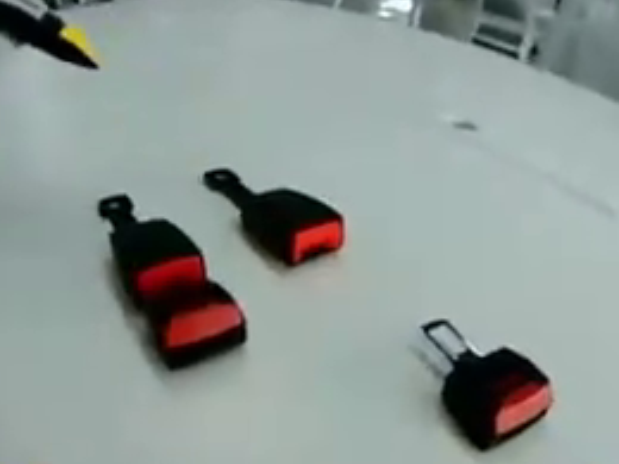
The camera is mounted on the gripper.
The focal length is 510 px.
Input: What is the depth value of the point at (63, 210) in centimeters?
Output: 39.4cm
Input: Could you figure out which of the point at (465, 91) and the point at (436, 124) is farther away?
Output: The point at (465, 91)
Input: So how far away from us is the point at (596, 393) in this picture in centimeters?
Output: 26.3cm
Input: Give me the depth of the point at (544, 58). (in centimeters)
Output: 108.2cm
Input: How far is the point at (186, 336) from me, looking through this camera in centimeters?
Output: 25.3cm
Input: Quick one: depth of the point at (91, 251) in centimeters?
Output: 34.8cm
Input: Could you tell me how far apart the point at (544, 58) and the point at (465, 91) really are in centimeters?
Output: 46.1cm
